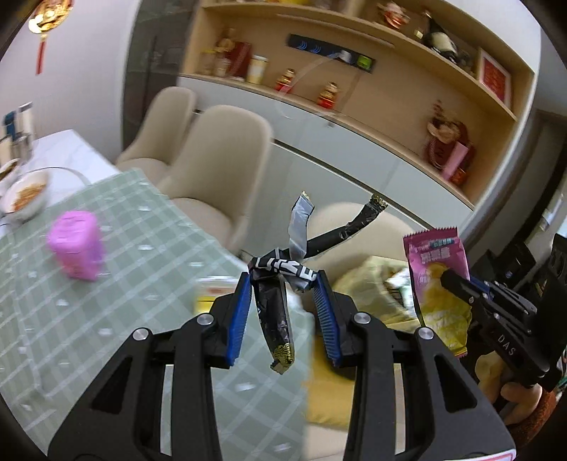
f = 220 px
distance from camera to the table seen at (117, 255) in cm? 29.8 centimetres
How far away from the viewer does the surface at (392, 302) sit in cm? 33.1 centimetres
